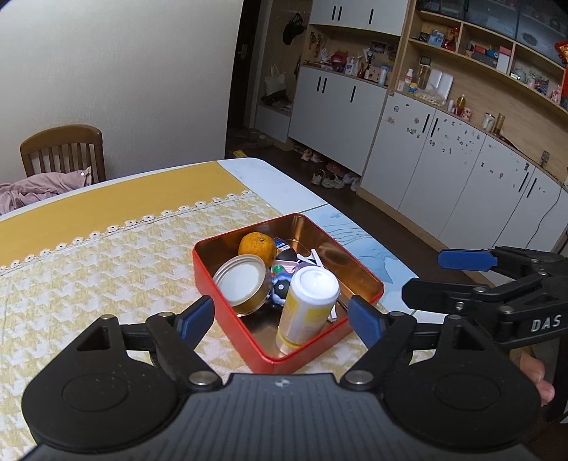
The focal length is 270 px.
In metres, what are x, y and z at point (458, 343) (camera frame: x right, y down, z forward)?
(0.065, 0.039, 0.077)

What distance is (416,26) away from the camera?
1377 millimetres

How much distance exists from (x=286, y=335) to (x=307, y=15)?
325.6 cm

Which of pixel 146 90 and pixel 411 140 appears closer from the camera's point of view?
pixel 146 90

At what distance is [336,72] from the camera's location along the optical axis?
6.548 feet

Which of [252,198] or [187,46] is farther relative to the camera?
[187,46]

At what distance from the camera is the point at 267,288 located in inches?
11.73

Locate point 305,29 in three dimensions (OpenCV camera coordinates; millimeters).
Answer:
(268, -2342, 2338)

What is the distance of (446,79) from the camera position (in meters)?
1.514

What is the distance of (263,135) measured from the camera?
2905 mm

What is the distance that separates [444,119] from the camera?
1.466m

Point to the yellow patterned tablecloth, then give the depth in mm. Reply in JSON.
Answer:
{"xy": [106, 263], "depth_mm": 341}

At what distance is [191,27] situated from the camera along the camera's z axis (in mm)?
886

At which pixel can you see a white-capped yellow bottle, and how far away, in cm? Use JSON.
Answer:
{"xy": [307, 309], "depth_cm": 22.7}

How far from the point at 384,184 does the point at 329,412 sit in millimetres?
2196

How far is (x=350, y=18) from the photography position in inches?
64.41

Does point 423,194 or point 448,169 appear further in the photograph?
point 423,194

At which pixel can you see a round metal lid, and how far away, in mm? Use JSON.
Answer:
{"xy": [242, 284], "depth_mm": 303}

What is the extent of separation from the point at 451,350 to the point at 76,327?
1.222ft

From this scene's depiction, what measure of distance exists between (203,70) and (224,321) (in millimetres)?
1238
